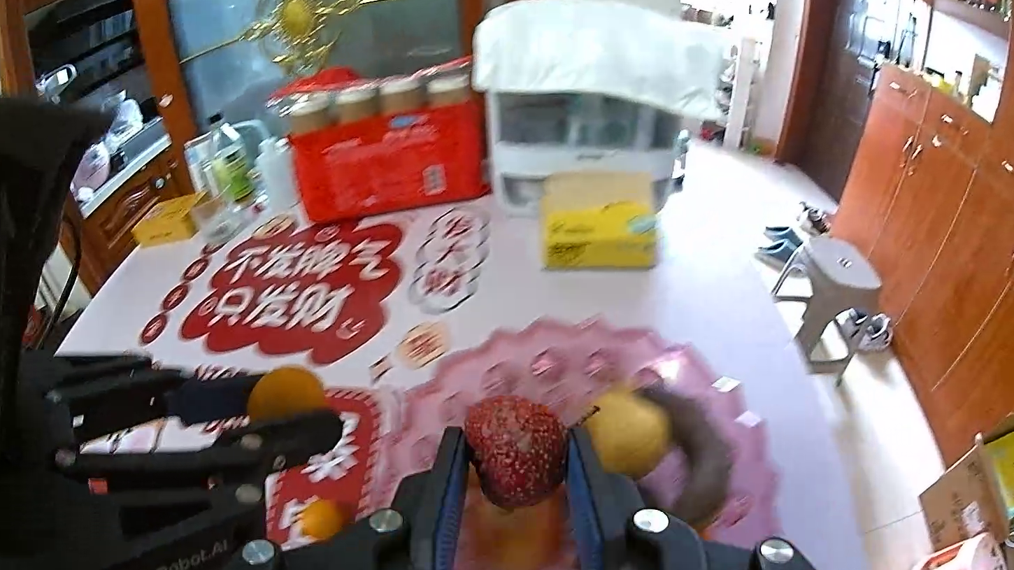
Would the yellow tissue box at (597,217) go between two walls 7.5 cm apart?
no
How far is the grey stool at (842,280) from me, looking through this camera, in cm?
98.6 cm
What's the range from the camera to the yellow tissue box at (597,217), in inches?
19.1 in
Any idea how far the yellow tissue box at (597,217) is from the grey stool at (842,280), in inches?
39.4 in
